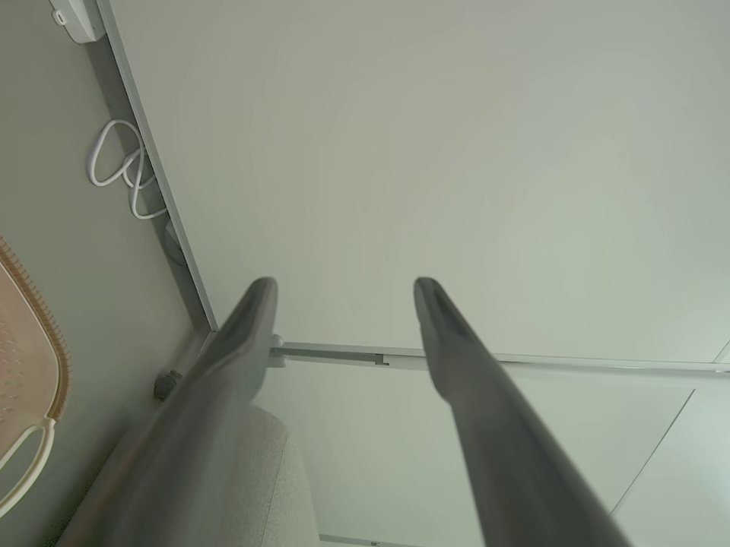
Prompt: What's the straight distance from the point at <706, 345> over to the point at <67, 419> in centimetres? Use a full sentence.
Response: The distance of the point at <706, 345> from the point at <67, 419> is about 124.3 cm.

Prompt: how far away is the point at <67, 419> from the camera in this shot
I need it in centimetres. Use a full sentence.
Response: In camera coordinates, the point at <67, 419> has a depth of 57.7 cm.

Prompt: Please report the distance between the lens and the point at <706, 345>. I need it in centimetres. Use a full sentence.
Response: The camera is separated from the point at <706, 345> by 80.1 cm.

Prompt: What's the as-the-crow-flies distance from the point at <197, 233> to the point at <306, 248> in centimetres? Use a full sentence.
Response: distance from the point at <197, 233> to the point at <306, 248> is roughly 23.1 cm

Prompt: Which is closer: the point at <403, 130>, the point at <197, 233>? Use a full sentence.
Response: When the point at <403, 130> and the point at <197, 233> are compared by distance to the camera, the closer is the point at <403, 130>.

